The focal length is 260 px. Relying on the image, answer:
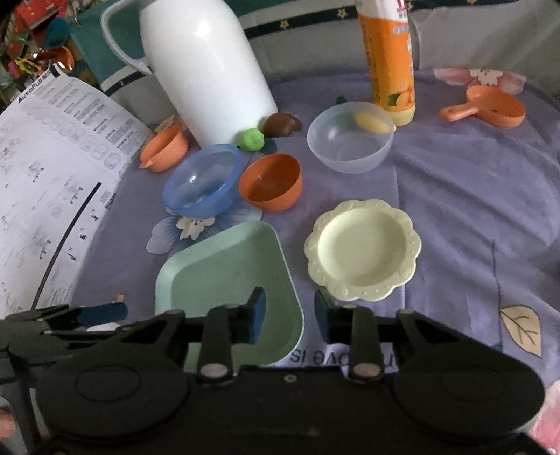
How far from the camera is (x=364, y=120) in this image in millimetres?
280

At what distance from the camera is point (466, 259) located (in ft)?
0.57

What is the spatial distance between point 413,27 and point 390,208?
0.866 ft

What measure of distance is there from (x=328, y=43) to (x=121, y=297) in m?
0.46

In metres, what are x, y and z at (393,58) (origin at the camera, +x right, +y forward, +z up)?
(0.111, 0.217, 0.183)

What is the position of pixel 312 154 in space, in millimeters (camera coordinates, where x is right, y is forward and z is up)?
(27, 300, 90)

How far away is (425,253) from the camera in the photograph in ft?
0.63

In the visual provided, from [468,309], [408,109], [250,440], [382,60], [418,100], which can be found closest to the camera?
[250,440]

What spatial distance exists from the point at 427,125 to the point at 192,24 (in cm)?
31.6

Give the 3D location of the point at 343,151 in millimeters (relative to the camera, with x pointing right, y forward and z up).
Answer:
(61, 284, 91)

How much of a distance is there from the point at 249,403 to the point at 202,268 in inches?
9.05

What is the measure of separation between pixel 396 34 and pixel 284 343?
1.014 feet

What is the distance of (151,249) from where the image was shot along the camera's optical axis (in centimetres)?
30.6

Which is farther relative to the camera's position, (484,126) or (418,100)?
(418,100)

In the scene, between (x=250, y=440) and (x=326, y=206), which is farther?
(x=326, y=206)

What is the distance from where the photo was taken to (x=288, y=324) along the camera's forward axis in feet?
0.64

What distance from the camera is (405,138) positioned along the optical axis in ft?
0.88

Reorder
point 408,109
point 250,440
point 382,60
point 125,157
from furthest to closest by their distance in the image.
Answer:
point 125,157, point 408,109, point 382,60, point 250,440

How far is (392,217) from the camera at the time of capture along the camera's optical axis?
0.710ft

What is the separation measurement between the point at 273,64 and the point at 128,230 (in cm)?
36.2

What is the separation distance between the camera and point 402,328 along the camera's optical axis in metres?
0.07

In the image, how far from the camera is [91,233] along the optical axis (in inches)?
16.30

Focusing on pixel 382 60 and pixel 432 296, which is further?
pixel 382 60
